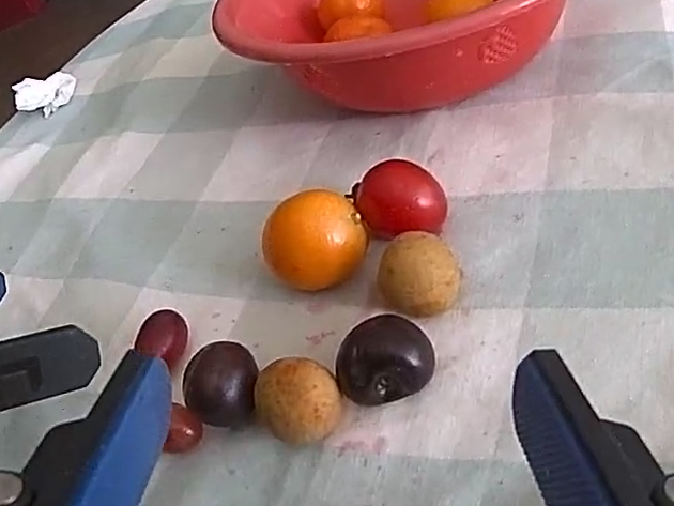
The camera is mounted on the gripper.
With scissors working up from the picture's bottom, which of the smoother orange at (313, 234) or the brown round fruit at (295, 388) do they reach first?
The brown round fruit.
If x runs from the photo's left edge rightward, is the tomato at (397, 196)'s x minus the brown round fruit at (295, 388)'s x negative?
No.
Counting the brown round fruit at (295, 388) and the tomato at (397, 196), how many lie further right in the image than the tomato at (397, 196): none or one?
None.
